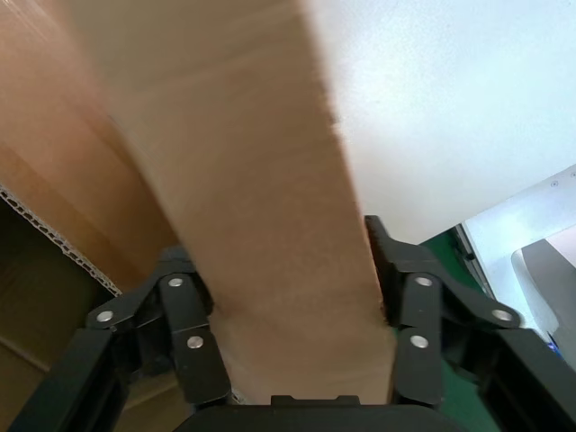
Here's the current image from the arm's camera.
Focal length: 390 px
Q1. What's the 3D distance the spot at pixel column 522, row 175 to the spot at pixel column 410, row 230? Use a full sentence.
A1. The distance separating the spot at pixel column 522, row 175 and the spot at pixel column 410, row 230 is roughly 4.3 inches.

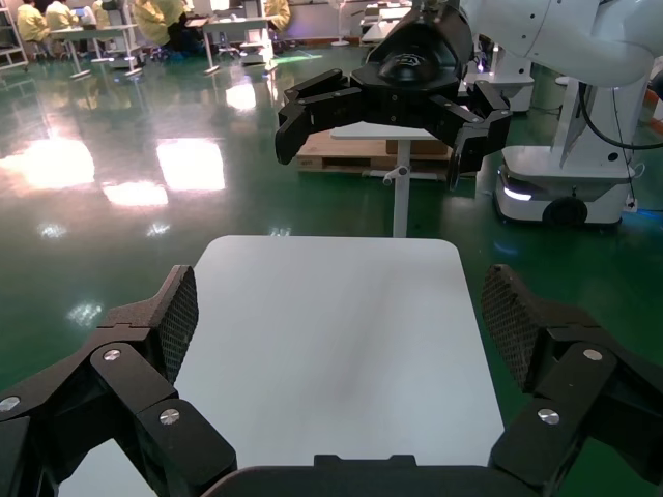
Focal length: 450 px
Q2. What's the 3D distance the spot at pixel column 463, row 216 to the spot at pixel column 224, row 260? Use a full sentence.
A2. The distance separating the spot at pixel column 463, row 216 and the spot at pixel column 224, row 260 is roughly 60.2 inches.

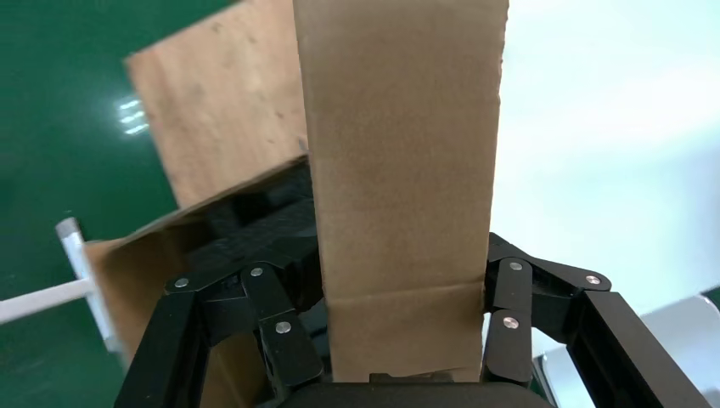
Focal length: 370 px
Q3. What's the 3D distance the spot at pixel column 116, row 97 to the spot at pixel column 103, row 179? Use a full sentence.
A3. The distance separating the spot at pixel column 116, row 97 and the spot at pixel column 103, row 179 is roughly 4.7 inches.

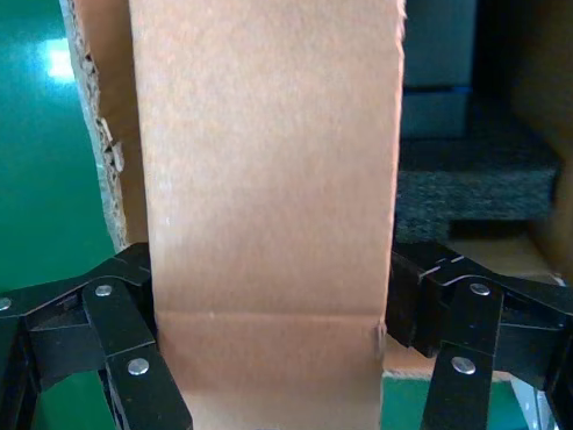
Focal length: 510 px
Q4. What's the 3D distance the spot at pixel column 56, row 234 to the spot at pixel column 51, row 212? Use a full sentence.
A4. The distance separating the spot at pixel column 56, row 234 and the spot at pixel column 51, row 212 is roughly 2.4 inches.

